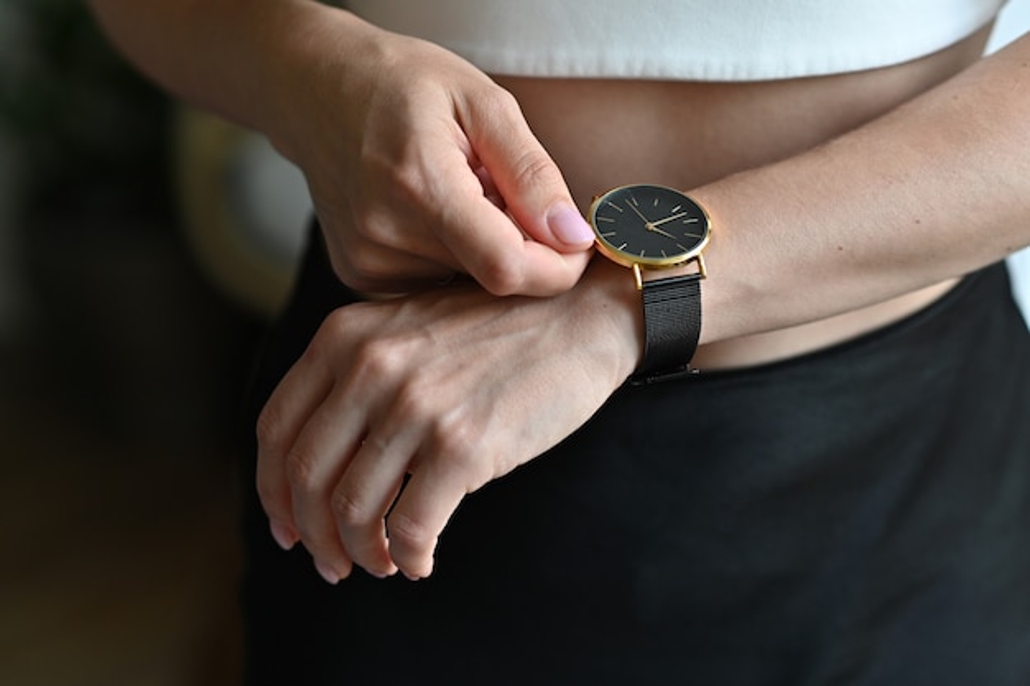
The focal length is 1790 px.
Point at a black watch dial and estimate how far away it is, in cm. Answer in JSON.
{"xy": [649, 226], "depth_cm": 54.9}
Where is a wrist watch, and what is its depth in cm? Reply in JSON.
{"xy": [650, 257], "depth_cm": 54.3}
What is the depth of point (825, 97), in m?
0.599
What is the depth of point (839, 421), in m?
0.619
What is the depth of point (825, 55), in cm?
58.4
